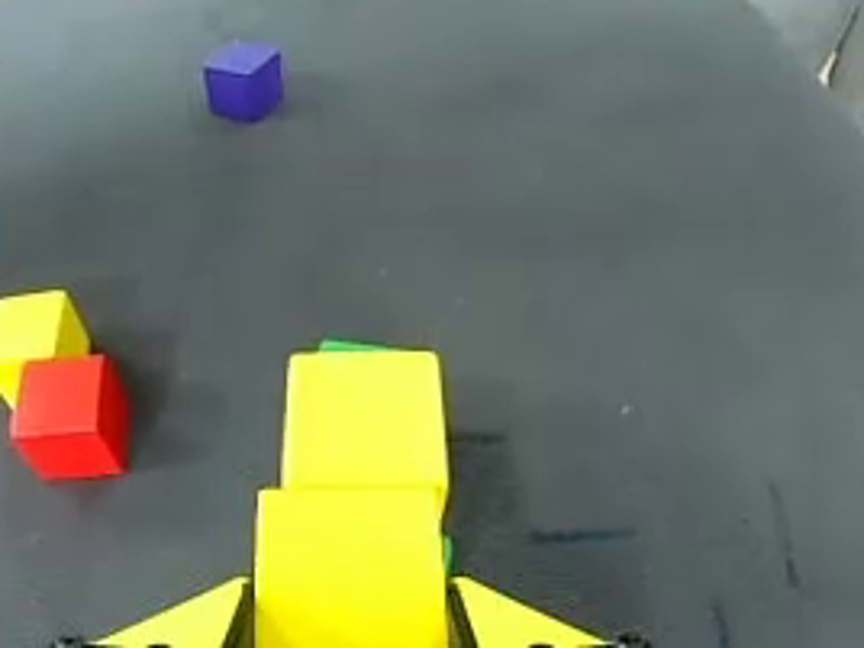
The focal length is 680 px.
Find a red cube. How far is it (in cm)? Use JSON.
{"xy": [72, 420], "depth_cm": 19.5}
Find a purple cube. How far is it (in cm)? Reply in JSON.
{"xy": [243, 75], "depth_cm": 31.9}
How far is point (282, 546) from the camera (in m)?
0.11
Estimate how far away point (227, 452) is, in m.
0.22
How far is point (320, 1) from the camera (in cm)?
43.4
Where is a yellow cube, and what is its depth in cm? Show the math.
Location: (349, 575)
Edge pixels: (256, 588), (443, 588)
Apparent size = 443 - 256 = 187 px
True size ~ 2.9 cm
Depth = focal length * true size / apparent size = 680 * 2.9 / 187 = 10.5 cm
